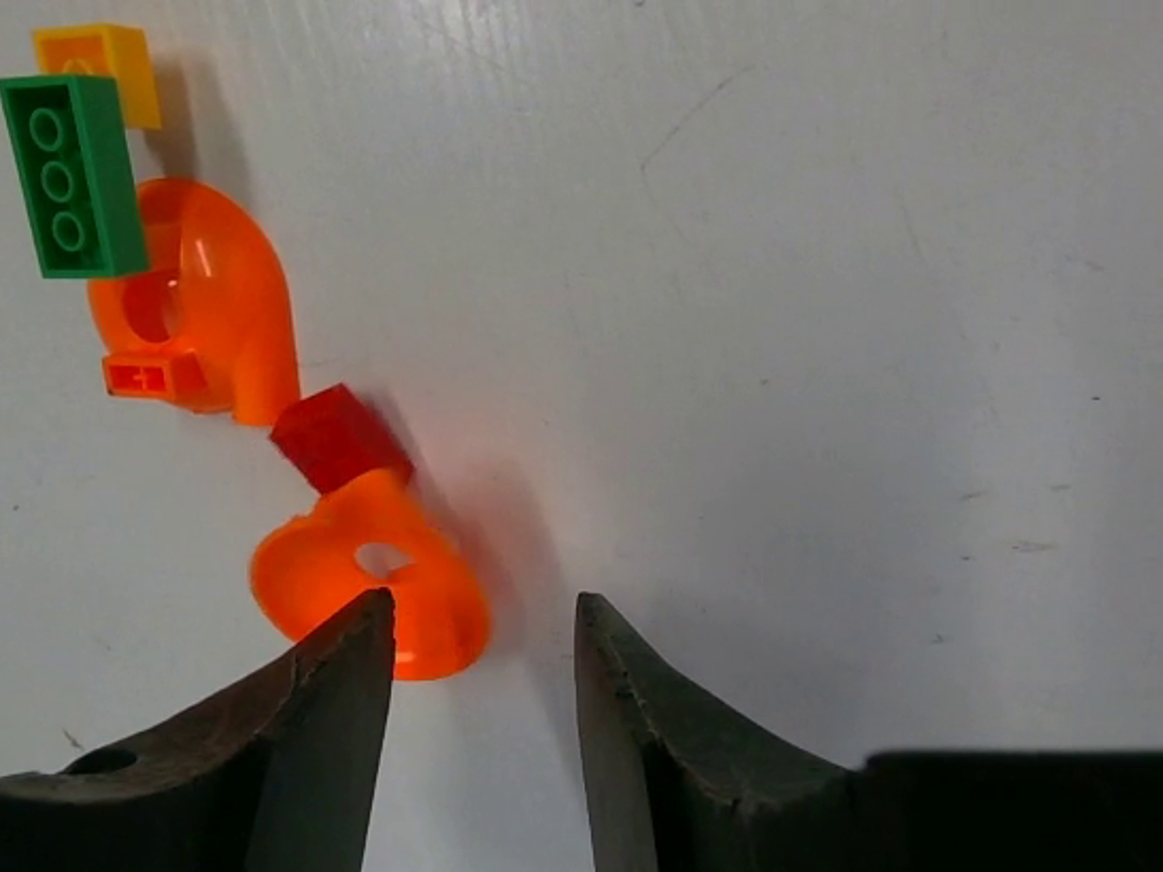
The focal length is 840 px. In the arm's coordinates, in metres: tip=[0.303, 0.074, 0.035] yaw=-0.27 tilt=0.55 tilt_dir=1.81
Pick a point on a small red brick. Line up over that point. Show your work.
Small red brick: pixel (334, 437)
Going straight down, the gripper lands at: (519, 550)
Gap right in the image ≈ -0.032 m
Gap up in the image ≈ 0.025 m
Image right, in the arm's axes = (cos(yaw), sin(yaw)) = (cos(-0.27), sin(-0.27)) = (0.964, -0.267)
Image up, in the arm's axes = (-sin(yaw), cos(yaw)) = (0.267, 0.964)
Move = gap right × image right + gap up × image up = -0.032 × (0.964, -0.267) + 0.025 × (0.267, 0.964) = (-0.024, 0.033) m
New position = tip + move = (0.303, 0.074) + (-0.024, 0.033) = (0.279, 0.107) m
Length of the move = √((-0.024)² + 0.033²) = 0.041 m
Already lined up (within 0.02 m)? 0.041 ≥ 0.02, so no
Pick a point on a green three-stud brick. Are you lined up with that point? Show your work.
Green three-stud brick: pixel (71, 175)
Going straight down, the gripper lands at: (519, 550)
Gap right in the image ≈ -0.070 m
Gap up in the image ≈ 0.072 m
Image right, in the arm's axes = (cos(yaw), sin(yaw)) = (cos(-0.27), sin(-0.27)) = (0.964, -0.267)
Image up, in the arm's axes = (-sin(yaw), cos(yaw)) = (0.267, 0.964)
Move = gap right × image right + gap up × image up = -0.070 × (0.964, -0.267) + 0.072 × (0.267, 0.964) = (-0.048, 0.088) m
New position = tip + move = (0.303, 0.074) + (-0.048, 0.088) = (0.255, 0.162) m
Length of the move = √((-0.048)² + 0.088²) = 0.100 m
Lined up (within 0.02 m)? 0.100 ≥ 0.02, so no
